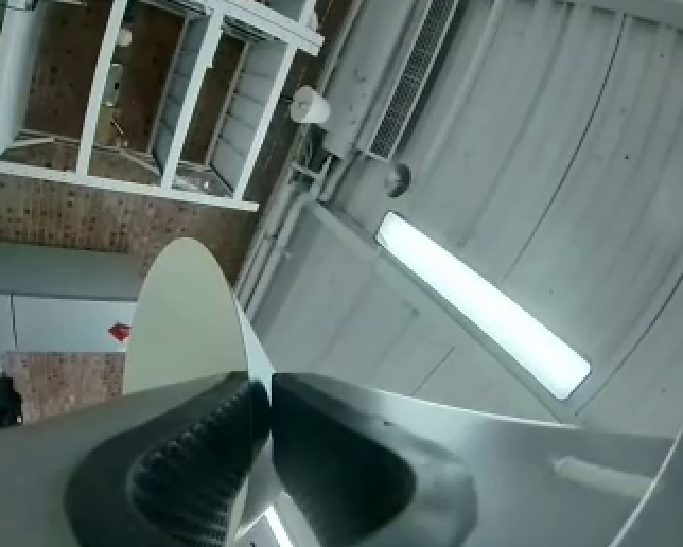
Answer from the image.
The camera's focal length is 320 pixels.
<question>whats closer to the camera point 24,401 or point 374,41</question>
<answer>Point 374,41.</answer>
<question>Could you tell me how far apart point 138,96 and point 24,401 really are, in metres?</question>
<answer>Approx. 3.18m.</answer>
<question>Say which is more distant from the camera: point 539,223 or point 249,236.</question>
<answer>Point 249,236.</answer>
<question>Depth to point 191,198, please. I need it in metres.</question>
<answer>Approx. 1.42m.</answer>
<question>Need depth of point 138,96 from the camera. I need it in metres.</question>
<answer>Approx. 1.42m.</answer>
<question>please estimate depth for point 516,251
I need it in metres.</question>
<answer>Approx. 1.60m.</answer>
